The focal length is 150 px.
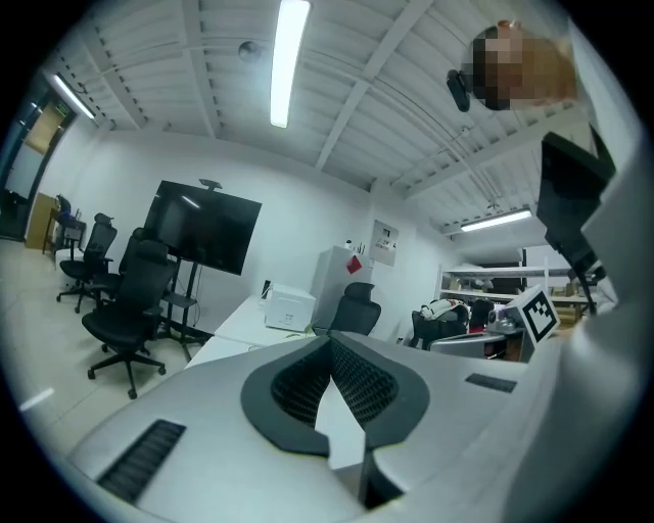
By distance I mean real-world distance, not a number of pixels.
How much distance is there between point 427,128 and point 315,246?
1.89m

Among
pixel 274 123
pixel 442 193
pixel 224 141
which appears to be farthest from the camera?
pixel 442 193

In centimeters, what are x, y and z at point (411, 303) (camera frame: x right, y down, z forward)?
(142.6, 80.7, 245.4)

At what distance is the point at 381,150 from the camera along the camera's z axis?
1.69 metres

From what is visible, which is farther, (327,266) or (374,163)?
(374,163)

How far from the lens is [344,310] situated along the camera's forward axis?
4.355 ft

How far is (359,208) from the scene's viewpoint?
227.7 centimetres

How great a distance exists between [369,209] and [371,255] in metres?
0.71

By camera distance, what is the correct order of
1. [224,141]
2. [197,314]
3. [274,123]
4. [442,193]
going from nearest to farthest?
[274,123]
[197,314]
[224,141]
[442,193]

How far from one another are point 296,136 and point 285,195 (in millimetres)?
819

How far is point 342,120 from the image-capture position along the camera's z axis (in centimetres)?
122.7

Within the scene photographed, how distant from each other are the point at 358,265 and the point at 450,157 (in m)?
1.77

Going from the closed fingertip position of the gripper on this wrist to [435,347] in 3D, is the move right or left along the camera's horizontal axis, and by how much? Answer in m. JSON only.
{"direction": "right", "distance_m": 0.131}

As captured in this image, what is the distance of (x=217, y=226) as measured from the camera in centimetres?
119.0

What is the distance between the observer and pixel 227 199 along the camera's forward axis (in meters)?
1.23

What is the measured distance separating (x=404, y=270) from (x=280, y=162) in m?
2.42

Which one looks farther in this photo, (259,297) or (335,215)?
(335,215)

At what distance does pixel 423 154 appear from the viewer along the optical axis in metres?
1.53

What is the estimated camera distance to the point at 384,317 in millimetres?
2069

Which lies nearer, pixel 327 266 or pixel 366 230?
pixel 327 266

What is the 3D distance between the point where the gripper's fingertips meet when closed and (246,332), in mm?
878

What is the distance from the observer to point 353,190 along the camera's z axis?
2.28 metres

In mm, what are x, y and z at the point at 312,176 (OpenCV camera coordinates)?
(-254, -1189, 2076)

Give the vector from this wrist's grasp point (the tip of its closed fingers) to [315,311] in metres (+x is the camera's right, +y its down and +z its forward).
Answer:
(-0.146, 0.456, 1.314)

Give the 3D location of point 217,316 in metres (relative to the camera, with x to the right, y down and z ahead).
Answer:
(-1.357, 0.705, 1.553)

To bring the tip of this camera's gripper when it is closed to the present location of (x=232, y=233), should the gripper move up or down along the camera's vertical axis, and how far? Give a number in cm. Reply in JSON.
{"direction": "up", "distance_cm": 27.2}

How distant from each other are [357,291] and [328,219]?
1201mm
